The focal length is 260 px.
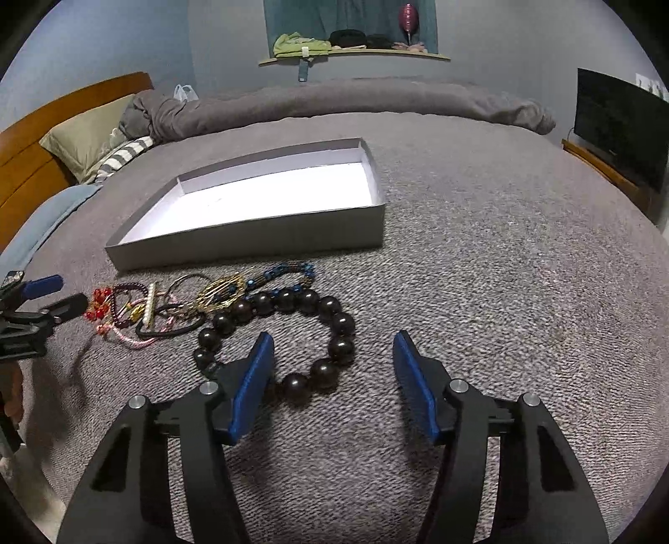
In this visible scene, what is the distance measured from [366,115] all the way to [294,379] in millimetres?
720

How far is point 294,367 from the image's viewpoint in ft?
0.408

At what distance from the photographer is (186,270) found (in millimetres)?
201

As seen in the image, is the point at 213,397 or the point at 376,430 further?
the point at 376,430

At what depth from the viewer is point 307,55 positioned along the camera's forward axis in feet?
4.864

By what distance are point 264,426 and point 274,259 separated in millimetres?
123

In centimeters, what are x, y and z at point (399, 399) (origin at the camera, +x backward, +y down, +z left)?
(-10.8, 5.8, -3.2)

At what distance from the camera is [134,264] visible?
8.24 inches

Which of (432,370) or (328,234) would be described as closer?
(432,370)

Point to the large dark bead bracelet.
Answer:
[280,334]

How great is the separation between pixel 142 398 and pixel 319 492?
0.266ft

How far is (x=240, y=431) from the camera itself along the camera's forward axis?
0.205 ft

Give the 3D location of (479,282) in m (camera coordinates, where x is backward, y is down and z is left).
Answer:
(-0.148, 0.005, -0.096)

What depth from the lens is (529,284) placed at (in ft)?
0.457

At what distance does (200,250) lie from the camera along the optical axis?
0.195 meters

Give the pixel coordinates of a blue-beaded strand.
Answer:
(288, 268)

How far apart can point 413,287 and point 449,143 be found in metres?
0.387

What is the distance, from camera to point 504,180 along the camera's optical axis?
26.9 centimetres

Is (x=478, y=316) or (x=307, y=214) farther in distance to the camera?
(x=307, y=214)
